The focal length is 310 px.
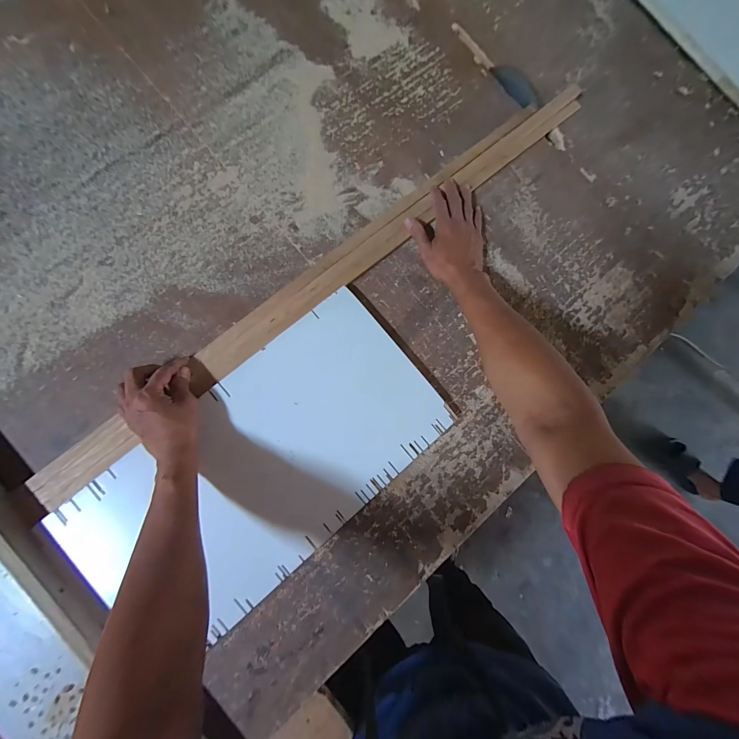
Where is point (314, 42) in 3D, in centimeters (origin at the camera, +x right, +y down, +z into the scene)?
(-9.4, -56.1, 53.8)

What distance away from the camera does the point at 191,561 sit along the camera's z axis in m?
0.30

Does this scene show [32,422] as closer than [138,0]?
Yes

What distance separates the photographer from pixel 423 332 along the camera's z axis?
1.664 feet

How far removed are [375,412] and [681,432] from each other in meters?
1.66

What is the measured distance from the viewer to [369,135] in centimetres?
53.4

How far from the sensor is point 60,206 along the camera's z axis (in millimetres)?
469

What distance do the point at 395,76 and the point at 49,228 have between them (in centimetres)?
60.8

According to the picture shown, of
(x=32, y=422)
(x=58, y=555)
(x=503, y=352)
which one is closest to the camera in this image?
(x=503, y=352)

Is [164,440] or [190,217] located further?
[190,217]

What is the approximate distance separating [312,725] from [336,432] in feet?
1.30

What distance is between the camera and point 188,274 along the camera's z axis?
18.88 inches

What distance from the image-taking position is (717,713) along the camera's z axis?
144 millimetres

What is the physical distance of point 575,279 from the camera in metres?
0.54

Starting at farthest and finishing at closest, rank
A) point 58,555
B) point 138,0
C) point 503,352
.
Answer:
point 138,0 → point 58,555 → point 503,352

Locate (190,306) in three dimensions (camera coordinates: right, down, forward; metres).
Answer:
(-0.272, -0.095, 0.476)

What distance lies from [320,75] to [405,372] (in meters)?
0.53

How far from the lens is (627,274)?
551 mm

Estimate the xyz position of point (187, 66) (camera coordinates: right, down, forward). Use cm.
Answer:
(-29.4, -49.0, 50.7)

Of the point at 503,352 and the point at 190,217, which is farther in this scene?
the point at 190,217

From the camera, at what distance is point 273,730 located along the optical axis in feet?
1.38

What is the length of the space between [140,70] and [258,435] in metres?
0.61

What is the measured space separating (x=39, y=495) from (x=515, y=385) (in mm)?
618
